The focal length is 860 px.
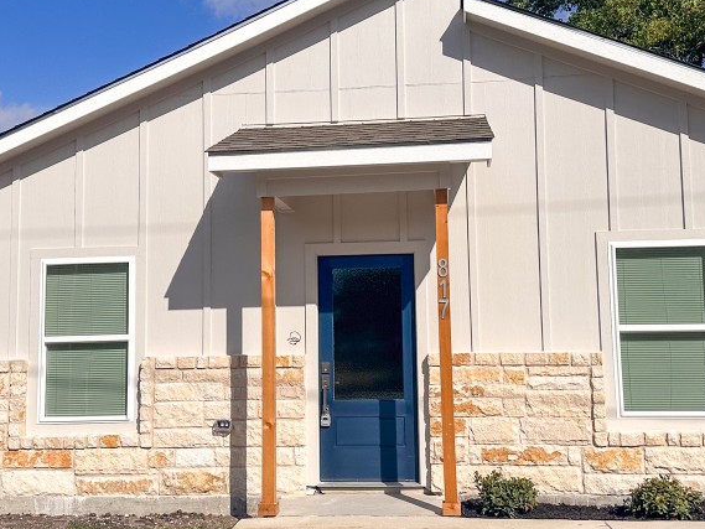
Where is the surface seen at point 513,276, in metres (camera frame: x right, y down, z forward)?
(1.48, 0.11, 7.88)

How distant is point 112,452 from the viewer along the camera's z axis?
26.7 feet

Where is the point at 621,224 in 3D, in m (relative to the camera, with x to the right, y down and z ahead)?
(2.45, -0.36, 7.81)

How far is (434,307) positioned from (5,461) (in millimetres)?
4326

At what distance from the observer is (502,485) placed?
746 cm

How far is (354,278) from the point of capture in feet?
26.9

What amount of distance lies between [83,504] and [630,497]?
196 inches

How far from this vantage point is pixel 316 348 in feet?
26.7

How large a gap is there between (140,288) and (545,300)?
3838 mm

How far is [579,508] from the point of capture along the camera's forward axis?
24.8ft

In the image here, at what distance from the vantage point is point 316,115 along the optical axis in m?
8.32

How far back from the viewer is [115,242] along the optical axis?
8393 millimetres

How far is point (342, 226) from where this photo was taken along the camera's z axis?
27.0ft

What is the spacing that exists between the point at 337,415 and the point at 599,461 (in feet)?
7.84

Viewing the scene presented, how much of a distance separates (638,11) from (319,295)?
1571 cm

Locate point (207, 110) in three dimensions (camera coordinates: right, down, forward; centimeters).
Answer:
(-142, -151, 840)

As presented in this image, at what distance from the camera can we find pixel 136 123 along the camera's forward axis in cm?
844

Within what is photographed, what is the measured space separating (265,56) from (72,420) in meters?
4.00
